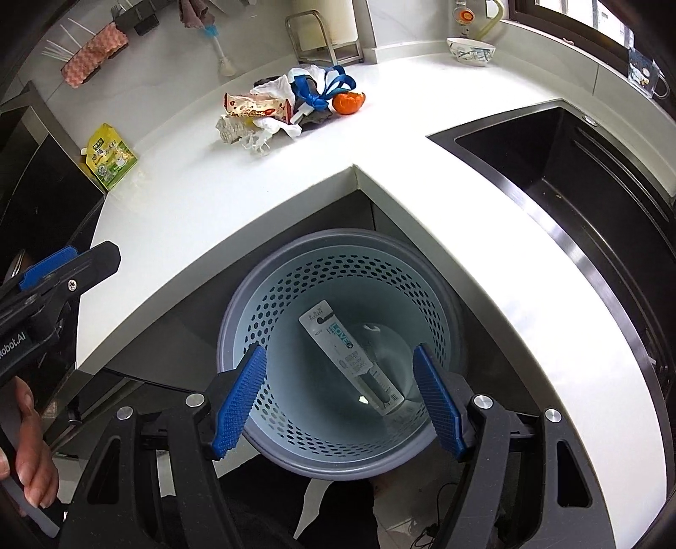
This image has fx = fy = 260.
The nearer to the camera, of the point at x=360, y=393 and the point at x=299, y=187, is the point at x=299, y=187.
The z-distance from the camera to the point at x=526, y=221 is 17.9 centimetres.
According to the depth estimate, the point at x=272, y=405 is 30.3 centimetres from the camera.
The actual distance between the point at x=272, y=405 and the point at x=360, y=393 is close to 17.6 centimetres.
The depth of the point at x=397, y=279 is 32.2 centimetres.
